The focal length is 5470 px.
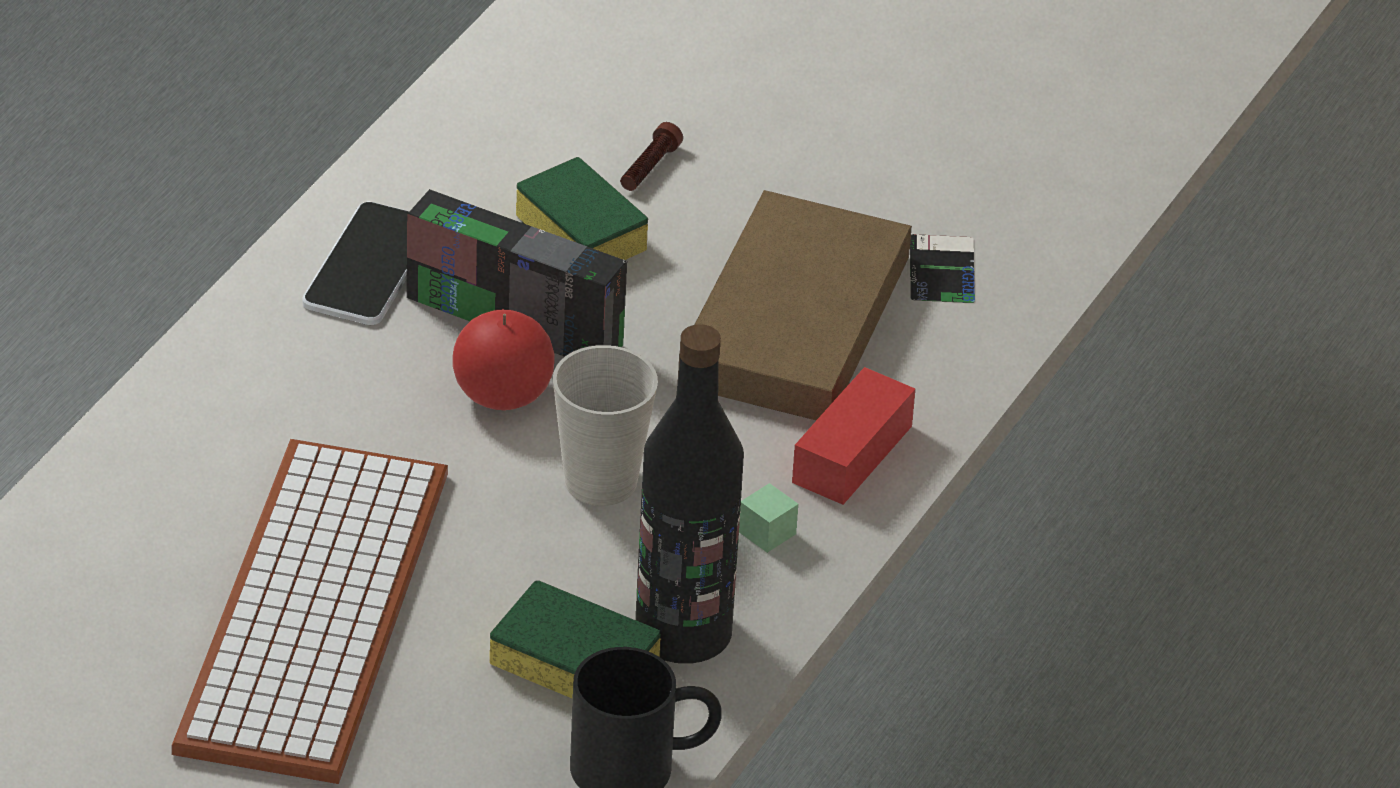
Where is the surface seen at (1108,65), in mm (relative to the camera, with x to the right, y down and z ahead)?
(361, -290, 4827)

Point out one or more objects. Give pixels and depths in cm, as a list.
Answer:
- block (853, 435): 438.1 cm
- keyboard (311, 612): 423.5 cm

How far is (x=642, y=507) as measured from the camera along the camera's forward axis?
416.6cm

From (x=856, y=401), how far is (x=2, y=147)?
5.373 ft

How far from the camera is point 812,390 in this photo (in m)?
4.43

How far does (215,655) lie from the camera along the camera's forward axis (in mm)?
4198

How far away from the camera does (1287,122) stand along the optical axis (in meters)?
5.91

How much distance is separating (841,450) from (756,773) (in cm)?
82.6

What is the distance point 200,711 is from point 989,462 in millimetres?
1494

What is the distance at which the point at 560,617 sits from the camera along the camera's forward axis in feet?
13.84

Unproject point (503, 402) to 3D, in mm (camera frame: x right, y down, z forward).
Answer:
(-159, 7, 4413)

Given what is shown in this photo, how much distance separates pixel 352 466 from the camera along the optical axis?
14.313 ft

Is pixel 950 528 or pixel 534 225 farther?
pixel 950 528

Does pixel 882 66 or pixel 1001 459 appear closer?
pixel 882 66

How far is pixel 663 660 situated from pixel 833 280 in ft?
1.76

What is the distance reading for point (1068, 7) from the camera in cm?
488.8

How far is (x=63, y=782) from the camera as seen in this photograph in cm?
410.9
